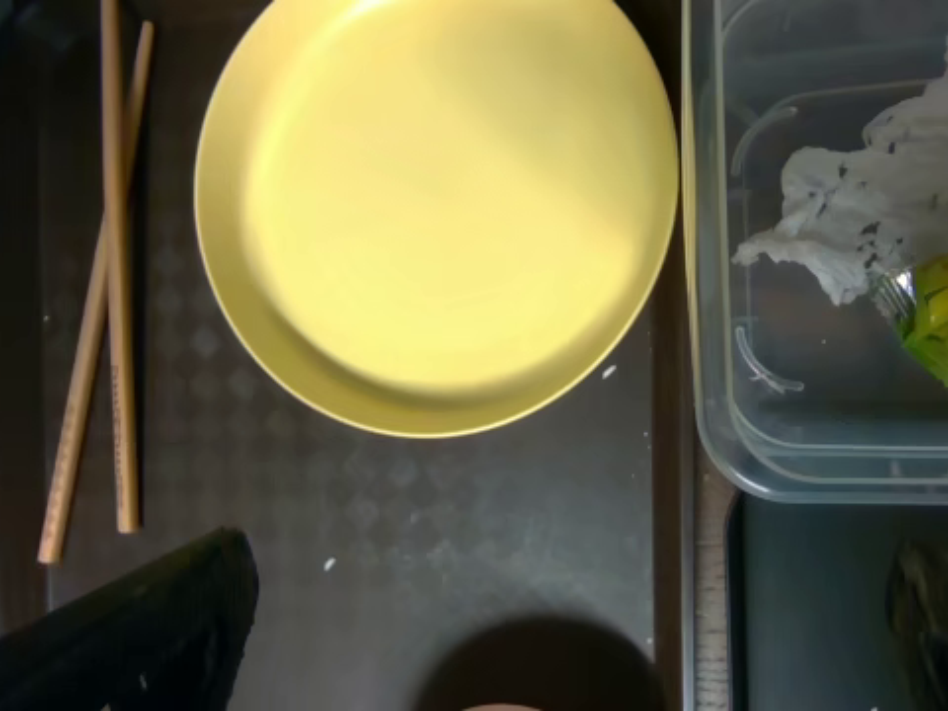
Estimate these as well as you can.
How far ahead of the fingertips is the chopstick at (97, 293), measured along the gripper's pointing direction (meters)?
0.186 m
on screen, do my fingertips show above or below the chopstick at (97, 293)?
below
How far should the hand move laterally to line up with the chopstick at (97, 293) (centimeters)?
left: 20.2 cm
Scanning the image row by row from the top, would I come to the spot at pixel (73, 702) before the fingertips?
no
